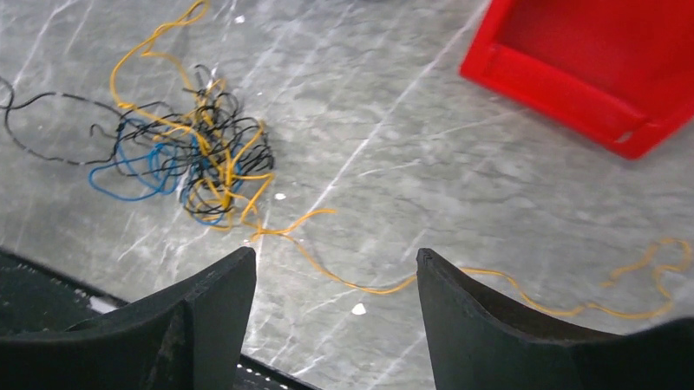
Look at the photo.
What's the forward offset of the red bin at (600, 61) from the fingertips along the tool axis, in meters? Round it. 0.15 m forward.
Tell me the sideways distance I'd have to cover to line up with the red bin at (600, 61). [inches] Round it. Estimate: 7 in to the right.
